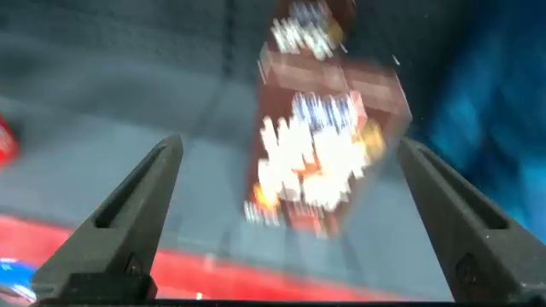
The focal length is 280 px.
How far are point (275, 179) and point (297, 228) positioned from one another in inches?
2.39

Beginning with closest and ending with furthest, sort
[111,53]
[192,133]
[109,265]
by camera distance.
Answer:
[109,265], [192,133], [111,53]

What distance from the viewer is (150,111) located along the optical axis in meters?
0.363

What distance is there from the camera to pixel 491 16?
1.002ft

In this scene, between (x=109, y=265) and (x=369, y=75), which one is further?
(x=369, y=75)

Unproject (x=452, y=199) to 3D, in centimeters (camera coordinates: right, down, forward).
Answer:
(5.7, 1.5, 8.8)

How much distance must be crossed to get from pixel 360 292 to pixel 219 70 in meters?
0.369

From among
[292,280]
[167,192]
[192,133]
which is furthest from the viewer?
[192,133]

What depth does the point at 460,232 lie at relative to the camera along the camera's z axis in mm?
83

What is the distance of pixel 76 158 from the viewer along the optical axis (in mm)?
287

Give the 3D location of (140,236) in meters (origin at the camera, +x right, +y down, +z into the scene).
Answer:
(-0.039, 0.025, 0.082)

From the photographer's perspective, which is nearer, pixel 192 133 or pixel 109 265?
pixel 109 265

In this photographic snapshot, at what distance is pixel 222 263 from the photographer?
0.233 metres

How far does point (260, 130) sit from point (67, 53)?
40.2 centimetres

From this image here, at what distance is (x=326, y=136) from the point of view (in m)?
0.212

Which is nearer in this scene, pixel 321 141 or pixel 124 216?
pixel 124 216

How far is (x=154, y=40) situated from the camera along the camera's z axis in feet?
1.404

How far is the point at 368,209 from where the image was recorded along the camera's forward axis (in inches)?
11.94

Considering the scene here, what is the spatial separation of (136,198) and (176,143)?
1.38 inches

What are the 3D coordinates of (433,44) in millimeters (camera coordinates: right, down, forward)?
(233, -156, 398)

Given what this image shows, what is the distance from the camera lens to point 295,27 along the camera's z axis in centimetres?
35.9

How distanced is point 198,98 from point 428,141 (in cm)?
31.7

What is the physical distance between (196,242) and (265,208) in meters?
0.071
